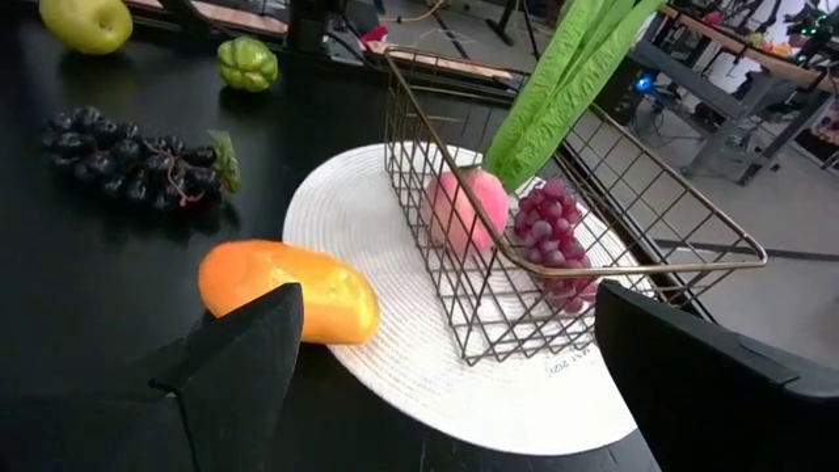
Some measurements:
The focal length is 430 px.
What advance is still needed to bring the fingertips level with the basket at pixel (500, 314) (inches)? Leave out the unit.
8.2
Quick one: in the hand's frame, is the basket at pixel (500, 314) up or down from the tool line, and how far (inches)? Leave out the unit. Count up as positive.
-5.1
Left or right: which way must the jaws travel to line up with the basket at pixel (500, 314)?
right
